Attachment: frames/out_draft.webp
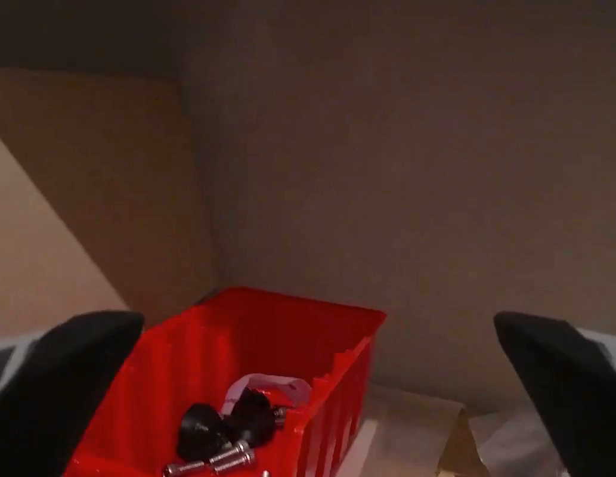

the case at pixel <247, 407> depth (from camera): 32.4 cm
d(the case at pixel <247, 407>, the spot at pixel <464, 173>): 24.8 cm
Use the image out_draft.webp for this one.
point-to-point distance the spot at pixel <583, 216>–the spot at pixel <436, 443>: 20.9 cm
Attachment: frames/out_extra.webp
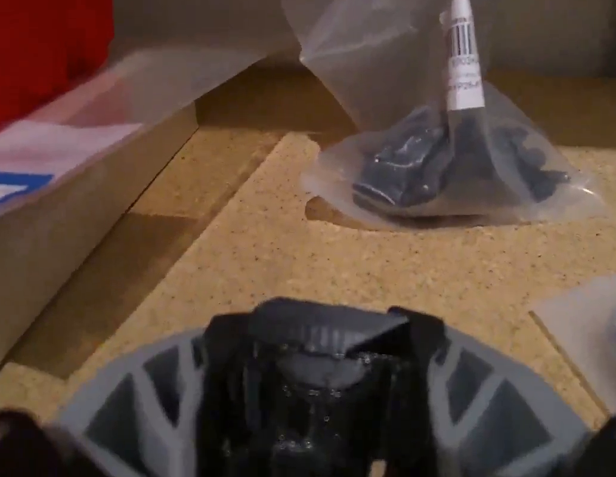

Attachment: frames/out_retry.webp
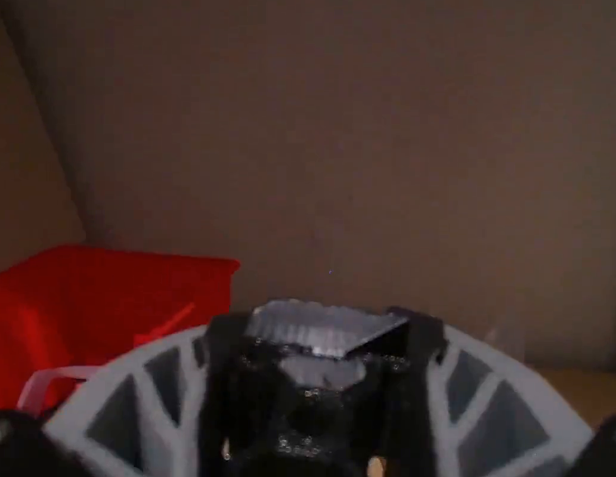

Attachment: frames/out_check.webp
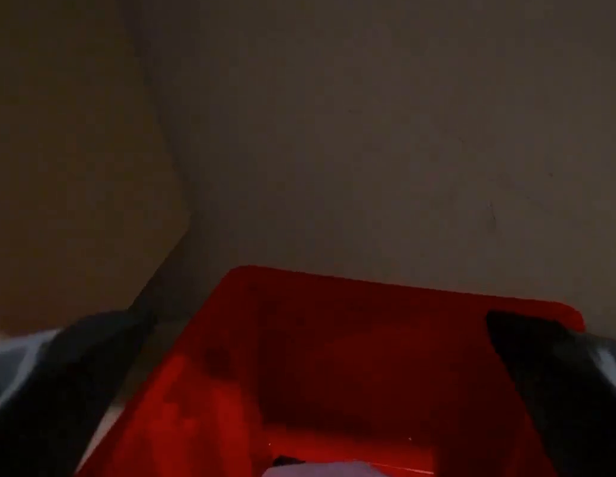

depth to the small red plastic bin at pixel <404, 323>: 17.1 cm
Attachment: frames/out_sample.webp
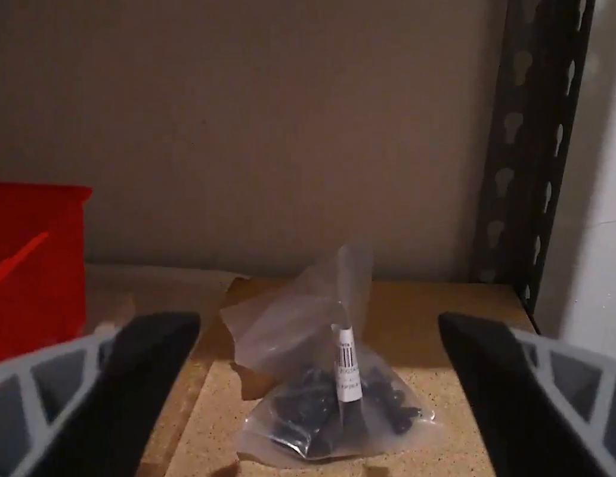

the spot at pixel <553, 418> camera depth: 8.0 cm
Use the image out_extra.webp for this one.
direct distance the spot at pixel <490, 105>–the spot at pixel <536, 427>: 12.6 cm
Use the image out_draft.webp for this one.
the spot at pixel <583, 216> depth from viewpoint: 43.2 cm
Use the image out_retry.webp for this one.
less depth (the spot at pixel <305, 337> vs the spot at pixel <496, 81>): The spot at pixel <305, 337>
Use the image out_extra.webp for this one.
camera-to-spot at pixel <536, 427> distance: 8.7 cm
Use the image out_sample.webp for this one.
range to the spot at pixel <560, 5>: 31.0 cm
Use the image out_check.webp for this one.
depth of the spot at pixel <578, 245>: 30.0 cm
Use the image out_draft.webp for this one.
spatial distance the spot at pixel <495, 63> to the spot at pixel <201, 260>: 27.7 cm
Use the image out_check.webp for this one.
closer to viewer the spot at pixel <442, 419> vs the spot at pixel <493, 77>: The spot at pixel <442, 419>
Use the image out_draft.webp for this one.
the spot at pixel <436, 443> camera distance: 34.9 cm
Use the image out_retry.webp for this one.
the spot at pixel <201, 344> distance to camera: 10.8 cm
